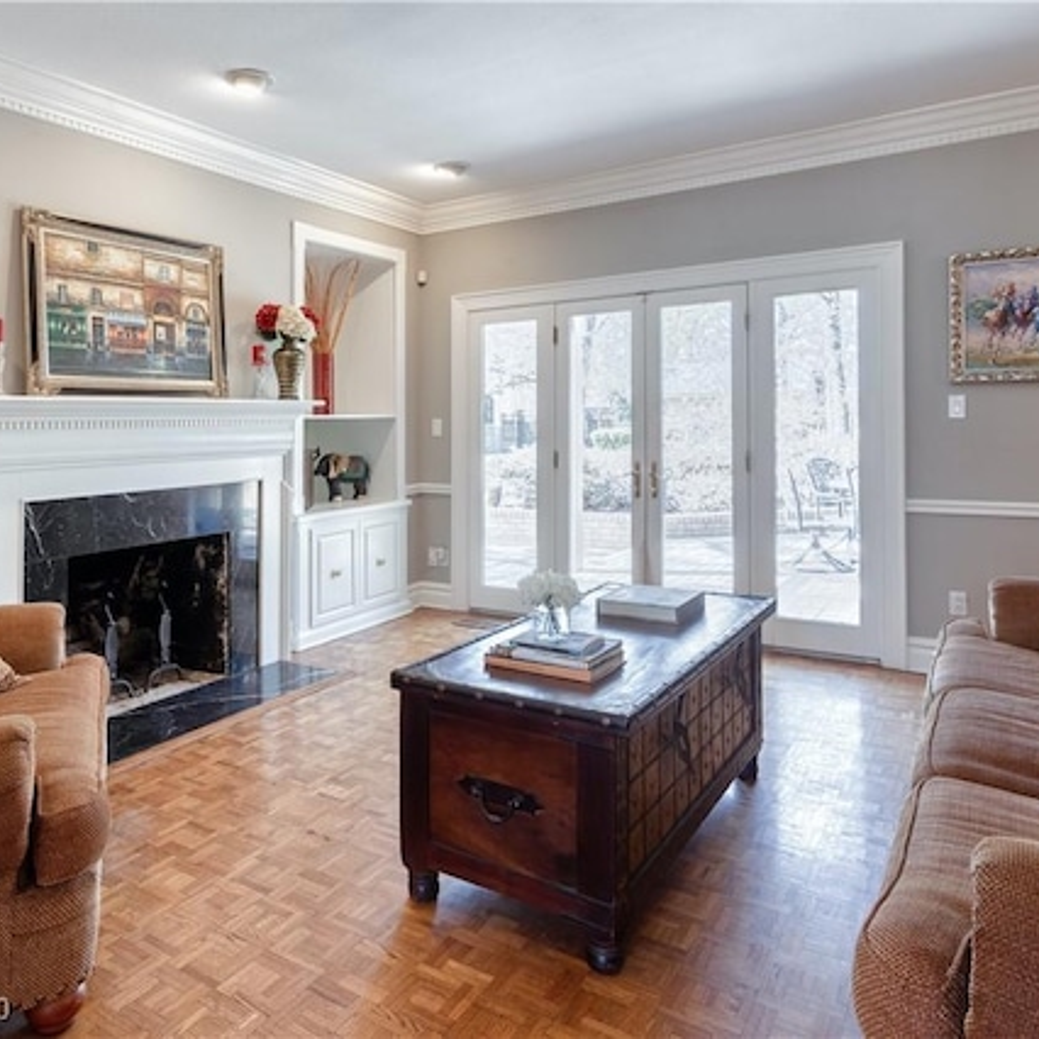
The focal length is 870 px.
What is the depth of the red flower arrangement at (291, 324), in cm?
444.1
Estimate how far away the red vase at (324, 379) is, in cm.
533.2
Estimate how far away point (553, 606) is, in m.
2.33
